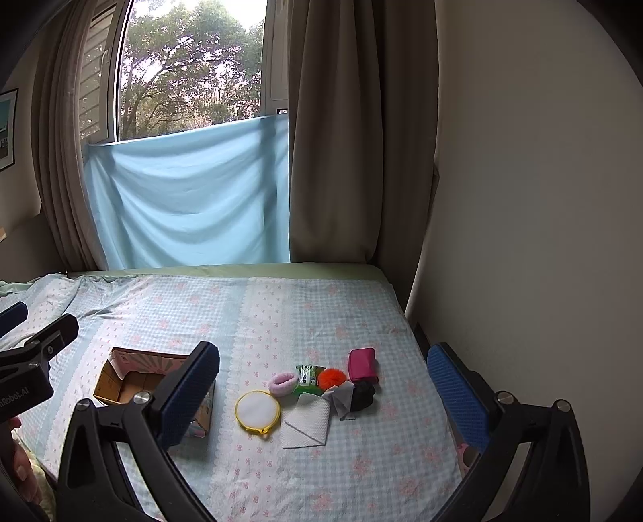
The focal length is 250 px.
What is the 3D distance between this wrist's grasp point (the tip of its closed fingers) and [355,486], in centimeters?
45.6

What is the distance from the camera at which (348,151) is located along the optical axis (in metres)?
0.776

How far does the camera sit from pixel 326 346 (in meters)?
0.688

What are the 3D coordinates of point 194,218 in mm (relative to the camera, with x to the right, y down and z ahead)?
(-656, -290, 1121)

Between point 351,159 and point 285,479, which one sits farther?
point 351,159

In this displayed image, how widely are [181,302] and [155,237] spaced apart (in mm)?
611

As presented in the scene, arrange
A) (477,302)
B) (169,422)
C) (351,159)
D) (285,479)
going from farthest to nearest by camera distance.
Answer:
1. (351,159)
2. (477,302)
3. (285,479)
4. (169,422)

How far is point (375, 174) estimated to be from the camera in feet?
2.803

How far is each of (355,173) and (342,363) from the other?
635mm

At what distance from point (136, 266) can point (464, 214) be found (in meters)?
1.709

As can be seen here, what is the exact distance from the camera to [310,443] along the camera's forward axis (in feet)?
1.473

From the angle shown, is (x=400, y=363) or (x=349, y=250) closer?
(x=400, y=363)

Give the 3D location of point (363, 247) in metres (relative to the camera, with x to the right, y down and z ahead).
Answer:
(0.173, -0.116, 1.010)

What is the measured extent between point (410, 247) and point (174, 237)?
119.3cm

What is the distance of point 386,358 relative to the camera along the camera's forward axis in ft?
2.131

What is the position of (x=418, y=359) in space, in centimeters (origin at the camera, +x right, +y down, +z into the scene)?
(27.5, 24.1, 63.4)

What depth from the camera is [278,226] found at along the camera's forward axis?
1.203 meters

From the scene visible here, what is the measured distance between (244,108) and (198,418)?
1171mm

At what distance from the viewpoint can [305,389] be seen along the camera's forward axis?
52.9cm

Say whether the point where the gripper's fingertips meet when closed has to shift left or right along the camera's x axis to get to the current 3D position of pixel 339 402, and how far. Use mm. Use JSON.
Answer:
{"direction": "right", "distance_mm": 38}

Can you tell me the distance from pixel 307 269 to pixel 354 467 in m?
0.765

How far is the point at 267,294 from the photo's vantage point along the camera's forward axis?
87.1 centimetres

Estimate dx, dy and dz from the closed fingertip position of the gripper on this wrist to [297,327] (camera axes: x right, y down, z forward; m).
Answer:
(-0.077, 0.125, 0.621)

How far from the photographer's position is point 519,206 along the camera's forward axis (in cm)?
43.2

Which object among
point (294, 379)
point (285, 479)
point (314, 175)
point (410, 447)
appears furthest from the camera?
point (314, 175)

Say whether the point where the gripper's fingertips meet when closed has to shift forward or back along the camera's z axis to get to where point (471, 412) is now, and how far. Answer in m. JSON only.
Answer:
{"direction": "back", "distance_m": 0.059}

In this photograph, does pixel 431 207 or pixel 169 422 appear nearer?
pixel 169 422
